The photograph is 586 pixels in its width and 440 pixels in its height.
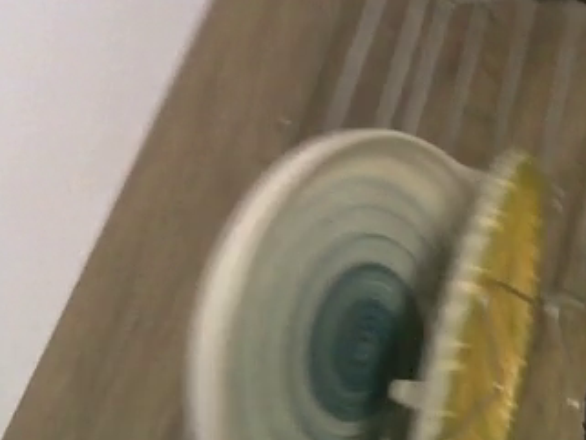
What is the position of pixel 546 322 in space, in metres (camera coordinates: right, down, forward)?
(0.129, 0.051, 0.381)

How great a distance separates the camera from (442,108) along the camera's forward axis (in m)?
0.473

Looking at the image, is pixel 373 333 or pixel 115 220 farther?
pixel 115 220

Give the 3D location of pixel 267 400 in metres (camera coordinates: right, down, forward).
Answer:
(-0.010, 0.064, 0.264)

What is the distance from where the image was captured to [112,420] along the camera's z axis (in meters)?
0.536

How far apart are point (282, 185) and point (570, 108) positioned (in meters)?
0.233

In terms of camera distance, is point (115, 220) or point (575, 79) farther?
point (115, 220)

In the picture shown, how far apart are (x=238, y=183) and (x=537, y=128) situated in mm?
230

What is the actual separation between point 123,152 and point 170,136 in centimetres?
4.8

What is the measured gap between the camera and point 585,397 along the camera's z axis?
1.173 ft

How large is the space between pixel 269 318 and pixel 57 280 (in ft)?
1.322

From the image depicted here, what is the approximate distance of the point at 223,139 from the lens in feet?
1.934

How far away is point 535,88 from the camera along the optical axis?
0.438 metres

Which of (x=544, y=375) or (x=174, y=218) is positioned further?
(x=174, y=218)

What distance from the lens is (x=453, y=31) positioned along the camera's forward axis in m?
0.492

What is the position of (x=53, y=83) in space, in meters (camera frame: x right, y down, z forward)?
(-0.200, -0.114, 0.580)

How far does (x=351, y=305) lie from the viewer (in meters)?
0.308

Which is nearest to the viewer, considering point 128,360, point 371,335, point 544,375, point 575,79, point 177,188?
point 371,335

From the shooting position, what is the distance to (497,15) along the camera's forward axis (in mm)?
476

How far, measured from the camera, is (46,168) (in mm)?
589

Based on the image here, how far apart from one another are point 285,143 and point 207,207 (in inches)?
3.25

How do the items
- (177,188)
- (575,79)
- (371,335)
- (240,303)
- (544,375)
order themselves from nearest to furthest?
(240,303) < (371,335) < (544,375) < (575,79) < (177,188)

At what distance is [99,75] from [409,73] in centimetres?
27.7
